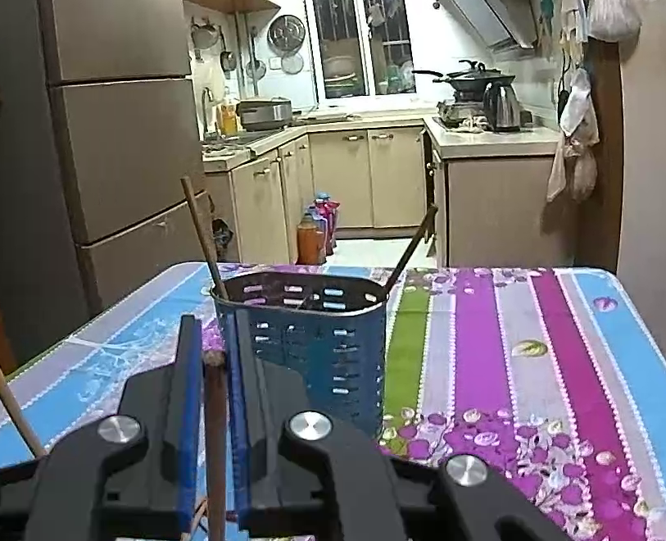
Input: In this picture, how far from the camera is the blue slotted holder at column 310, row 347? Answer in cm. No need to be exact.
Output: ~40 cm.
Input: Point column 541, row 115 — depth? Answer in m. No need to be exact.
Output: ~2.19 m.
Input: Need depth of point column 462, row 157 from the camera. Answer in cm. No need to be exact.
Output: ~171 cm.
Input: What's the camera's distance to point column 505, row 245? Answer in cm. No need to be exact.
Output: ~180 cm.
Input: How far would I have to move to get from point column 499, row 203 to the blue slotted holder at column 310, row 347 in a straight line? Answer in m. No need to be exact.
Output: ~1.51 m.
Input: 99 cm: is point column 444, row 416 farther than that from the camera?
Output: Nope.
